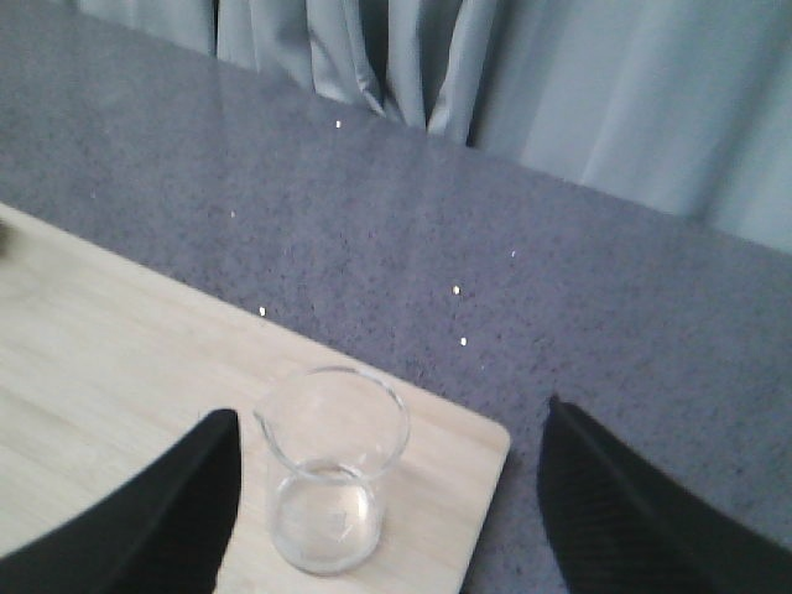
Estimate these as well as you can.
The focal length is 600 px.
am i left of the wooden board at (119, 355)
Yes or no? no
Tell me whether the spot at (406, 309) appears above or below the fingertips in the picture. above
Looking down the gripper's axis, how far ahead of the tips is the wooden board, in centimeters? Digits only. 15.8
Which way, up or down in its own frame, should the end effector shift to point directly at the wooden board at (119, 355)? down
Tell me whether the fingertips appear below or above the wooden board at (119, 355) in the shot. below
